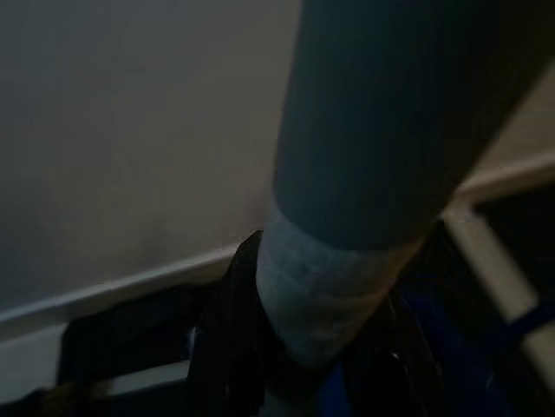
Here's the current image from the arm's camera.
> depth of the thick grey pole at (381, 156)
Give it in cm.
Looks like 4.3 centimetres.
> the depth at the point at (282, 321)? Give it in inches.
It's roughly 2.5 inches from the lens.
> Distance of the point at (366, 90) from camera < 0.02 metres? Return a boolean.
False
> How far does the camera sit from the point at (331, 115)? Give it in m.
0.046 metres from the camera.
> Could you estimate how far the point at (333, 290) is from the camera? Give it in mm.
It's roughly 56 millimetres from the lens.
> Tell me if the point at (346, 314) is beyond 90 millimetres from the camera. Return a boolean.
False
